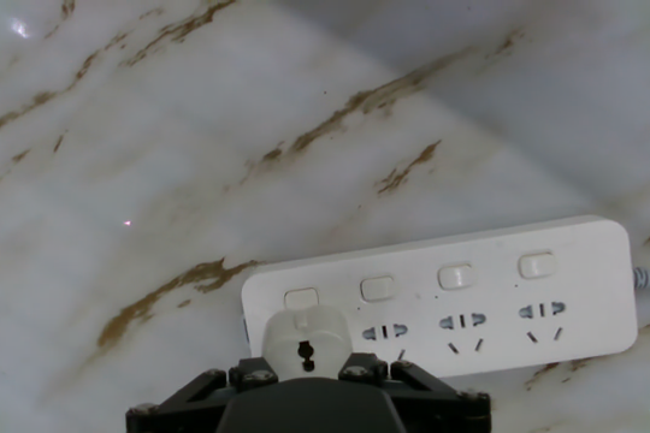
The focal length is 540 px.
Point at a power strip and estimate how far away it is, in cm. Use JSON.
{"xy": [508, 298], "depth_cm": 29.1}
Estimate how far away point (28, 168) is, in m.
0.324
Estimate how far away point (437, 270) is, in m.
0.293
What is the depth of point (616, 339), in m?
0.289
